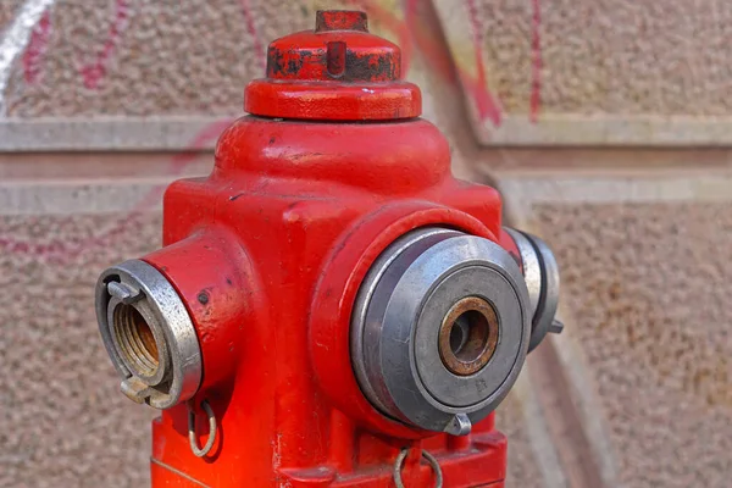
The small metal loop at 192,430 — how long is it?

41 mm

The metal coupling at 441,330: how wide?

138 mm

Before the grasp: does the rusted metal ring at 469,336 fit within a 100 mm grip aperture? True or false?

true

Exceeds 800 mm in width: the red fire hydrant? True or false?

false

